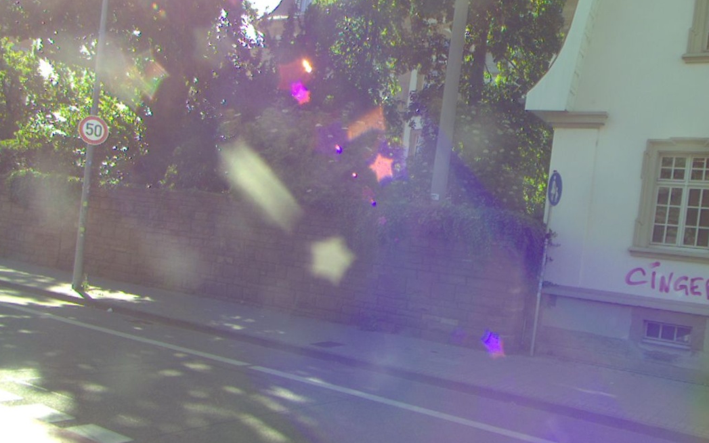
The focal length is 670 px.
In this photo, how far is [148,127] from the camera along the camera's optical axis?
71.1 ft

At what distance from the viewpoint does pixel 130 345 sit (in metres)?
9.13

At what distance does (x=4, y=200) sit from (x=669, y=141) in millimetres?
18806

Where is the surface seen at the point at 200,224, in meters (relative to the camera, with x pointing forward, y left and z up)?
(16.11, 3.58, -0.09)

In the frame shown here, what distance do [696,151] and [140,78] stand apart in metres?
16.9

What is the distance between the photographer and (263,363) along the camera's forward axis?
359 inches

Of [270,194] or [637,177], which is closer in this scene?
[637,177]

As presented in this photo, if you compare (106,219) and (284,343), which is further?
(106,219)

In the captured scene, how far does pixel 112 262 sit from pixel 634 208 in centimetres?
1296

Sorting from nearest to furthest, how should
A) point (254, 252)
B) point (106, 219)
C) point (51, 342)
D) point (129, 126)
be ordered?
point (51, 342), point (254, 252), point (106, 219), point (129, 126)

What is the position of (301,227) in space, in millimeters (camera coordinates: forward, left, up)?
(14462, 1126, -149)

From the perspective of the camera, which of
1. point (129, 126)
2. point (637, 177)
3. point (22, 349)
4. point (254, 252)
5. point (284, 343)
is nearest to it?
point (22, 349)

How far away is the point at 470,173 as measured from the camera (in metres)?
17.5

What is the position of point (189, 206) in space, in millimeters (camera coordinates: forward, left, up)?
(16411, 3907, 308)

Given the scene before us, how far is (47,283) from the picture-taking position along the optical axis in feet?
51.4

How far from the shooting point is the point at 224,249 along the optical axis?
615 inches

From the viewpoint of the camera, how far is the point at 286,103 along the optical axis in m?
17.6

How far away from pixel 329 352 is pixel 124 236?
943 cm

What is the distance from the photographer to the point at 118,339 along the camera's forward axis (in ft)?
31.9

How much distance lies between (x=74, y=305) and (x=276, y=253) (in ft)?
13.4

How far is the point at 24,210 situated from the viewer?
20191 millimetres

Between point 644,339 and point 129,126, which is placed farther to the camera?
point 129,126

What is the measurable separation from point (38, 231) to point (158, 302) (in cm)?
750
